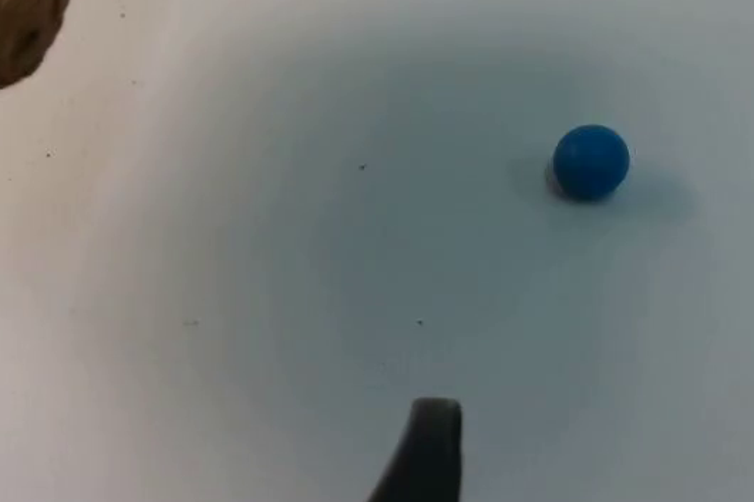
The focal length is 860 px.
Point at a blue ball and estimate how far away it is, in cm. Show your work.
Pixel: (589, 167)
Edge pixels: (562, 190), (618, 133)
Apparent size = sqrt((618 - 562)**2 + (190 - 133)**2) = 80 px
Real size ~ 4.5 cm
Distance from the camera = focal length * real size / apparent size = 860 * 4.5 / 80 = 48.4 cm
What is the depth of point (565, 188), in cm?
51.2
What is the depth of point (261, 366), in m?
0.440
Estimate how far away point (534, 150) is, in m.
0.544
